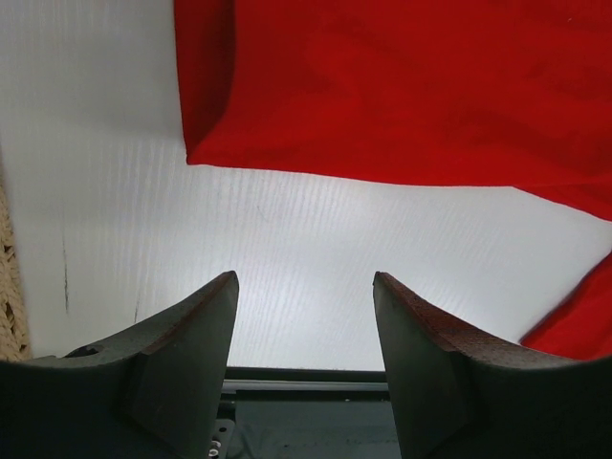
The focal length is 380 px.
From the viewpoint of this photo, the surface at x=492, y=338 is 8.2 centimetres away.
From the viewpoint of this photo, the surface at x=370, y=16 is 17.5 centimetres away.
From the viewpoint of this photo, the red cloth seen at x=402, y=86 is 19.4 centimetres away.
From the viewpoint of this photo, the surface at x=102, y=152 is 18.8 centimetres away.
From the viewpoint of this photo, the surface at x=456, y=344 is 7.7 centimetres away.
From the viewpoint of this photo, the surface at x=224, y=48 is 17.1 centimetres away.
